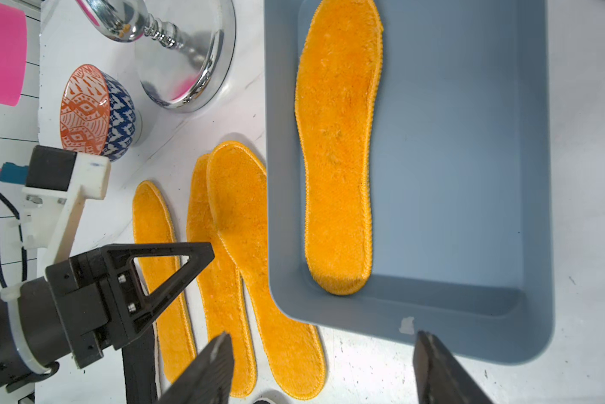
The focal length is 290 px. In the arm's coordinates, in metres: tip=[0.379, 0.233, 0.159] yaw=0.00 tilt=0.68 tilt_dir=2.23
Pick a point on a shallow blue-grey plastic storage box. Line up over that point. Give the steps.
Shallow blue-grey plastic storage box: at (460, 281)
Where the gripper would land: (409, 267)
Gap right in the image ≈ 0.036 m
Gap up in the image ≈ -0.006 m
Image right, in the arm's axes = (cos(yaw), sin(yaw)) = (cos(0.00), sin(0.00)) = (1.000, 0.000)
Image up, in the arm's axes = (-sin(yaw), cos(yaw)) = (0.000, 1.000)
Move = gap right × image right + gap up × image up = 0.036 × (1.000, 0.000) + (-0.006) × (0.000, 1.000) = (0.036, -0.006) m
Target = tip + move = (0.379, 0.233) + (0.036, -0.006) = (0.415, 0.227) m
Length of the move = √(0.036² + (-0.006)²) = 0.036 m
Lined up already (within 0.02 m)? 0.036 ≥ 0.02, so no
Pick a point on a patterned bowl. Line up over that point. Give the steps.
Patterned bowl: at (108, 104)
Where the gripper would land: (409, 267)
Gap right in the image ≈ -0.316 m
Gap up in the image ≈ 0.147 m
Image right, in the arm's axes = (cos(yaw), sin(yaw)) = (cos(0.00), sin(0.00)) = (1.000, 0.000)
Image up, in the arm's axes = (-sin(yaw), cos(yaw)) = (0.000, 1.000)
Move = gap right × image right + gap up × image up = -0.316 × (1.000, 0.000) + 0.147 × (0.000, 1.000) = (-0.316, 0.147) m
Target = tip + move = (0.379, 0.233) + (-0.316, 0.147) = (0.063, 0.380) m
Length of the move = √((-0.316)² + 0.147²) = 0.349 m
Lined up already (within 0.02 m)? 0.349 ≥ 0.02, so no
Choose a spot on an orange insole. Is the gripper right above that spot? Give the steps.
Orange insole: at (340, 65)
Where the gripper would land: (409, 267)
Gap right in the image ≈ -0.049 m
Gap up in the image ≈ 0.150 m
Image right, in the arm's axes = (cos(yaw), sin(yaw)) = (cos(0.00), sin(0.00)) = (1.000, 0.000)
Image up, in the arm's axes = (-sin(yaw), cos(yaw)) = (0.000, 1.000)
Move = gap right × image right + gap up × image up = -0.049 × (1.000, 0.000) + 0.150 × (0.000, 1.000) = (-0.049, 0.150) m
Target = tip + move = (0.379, 0.233) + (-0.049, 0.150) = (0.330, 0.383) m
Length of the move = √((-0.049)² + 0.150²) = 0.158 m
Lined up (within 0.02 m)? 0.158 ≥ 0.02, so no
